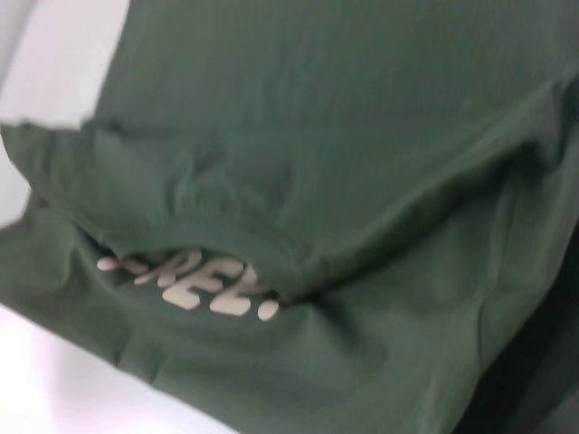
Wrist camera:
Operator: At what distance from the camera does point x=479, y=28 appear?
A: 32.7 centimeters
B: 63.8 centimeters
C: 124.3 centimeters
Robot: A: 32.7 centimeters
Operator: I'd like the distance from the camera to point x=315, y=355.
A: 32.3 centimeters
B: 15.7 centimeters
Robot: A: 32.3 centimeters
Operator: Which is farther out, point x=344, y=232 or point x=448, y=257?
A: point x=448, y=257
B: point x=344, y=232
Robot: B: point x=344, y=232
